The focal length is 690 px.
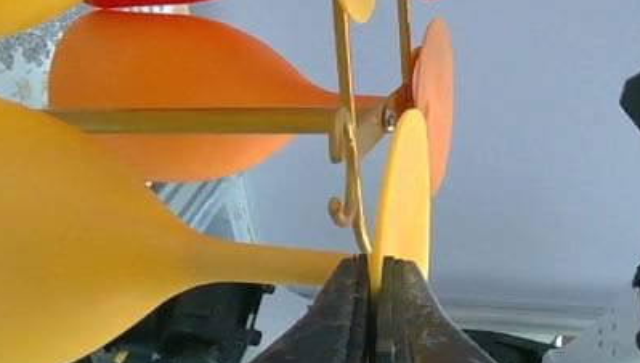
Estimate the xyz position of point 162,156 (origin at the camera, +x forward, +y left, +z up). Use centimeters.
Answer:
(31.8, 6.9, 1.1)

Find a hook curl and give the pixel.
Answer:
(352, 204)

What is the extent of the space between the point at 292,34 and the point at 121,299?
667mm

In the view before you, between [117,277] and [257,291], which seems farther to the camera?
[257,291]

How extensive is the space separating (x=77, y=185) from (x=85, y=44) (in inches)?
6.87

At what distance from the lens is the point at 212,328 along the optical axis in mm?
578

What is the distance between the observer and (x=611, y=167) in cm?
77.5

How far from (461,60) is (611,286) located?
1.211 ft

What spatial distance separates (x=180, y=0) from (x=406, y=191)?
0.214 meters

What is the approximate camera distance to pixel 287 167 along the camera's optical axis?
914 mm

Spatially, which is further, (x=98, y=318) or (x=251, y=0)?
(x=251, y=0)

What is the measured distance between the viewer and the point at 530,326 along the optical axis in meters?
0.886

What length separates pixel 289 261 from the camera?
16.2 centimetres

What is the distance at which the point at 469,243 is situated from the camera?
2.920 ft

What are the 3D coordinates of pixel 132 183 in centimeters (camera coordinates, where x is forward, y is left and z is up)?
(17.3, 4.5, -0.1)

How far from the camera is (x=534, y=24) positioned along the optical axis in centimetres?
71.1

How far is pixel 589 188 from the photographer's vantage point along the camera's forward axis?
79.7cm

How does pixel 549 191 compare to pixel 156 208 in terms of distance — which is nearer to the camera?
pixel 156 208
